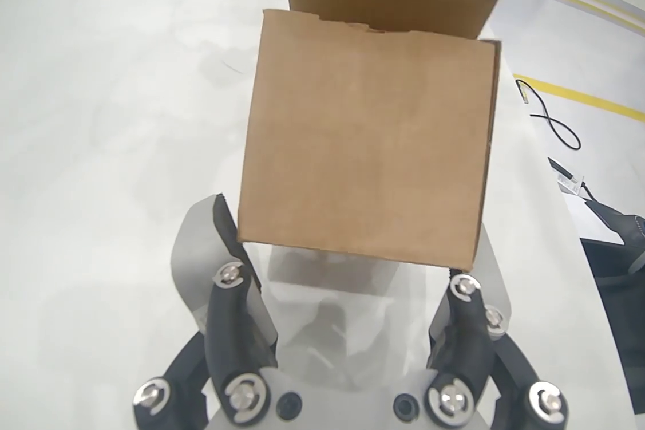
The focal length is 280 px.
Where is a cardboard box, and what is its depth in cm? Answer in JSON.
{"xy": [375, 92], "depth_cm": 9.2}
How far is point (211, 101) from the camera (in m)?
0.204
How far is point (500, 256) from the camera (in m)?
0.196
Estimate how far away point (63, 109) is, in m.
0.173
